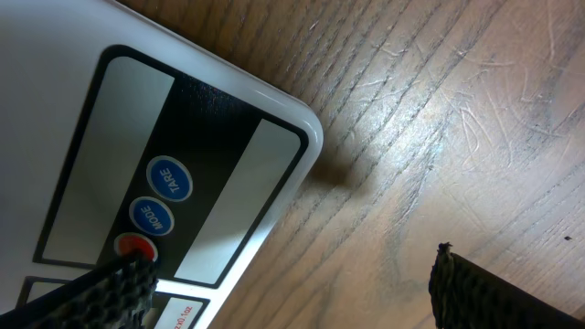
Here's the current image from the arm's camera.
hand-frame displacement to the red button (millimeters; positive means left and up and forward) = 48, 12, -1
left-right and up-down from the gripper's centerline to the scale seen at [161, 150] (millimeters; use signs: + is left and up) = 34, 42
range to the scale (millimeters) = 77
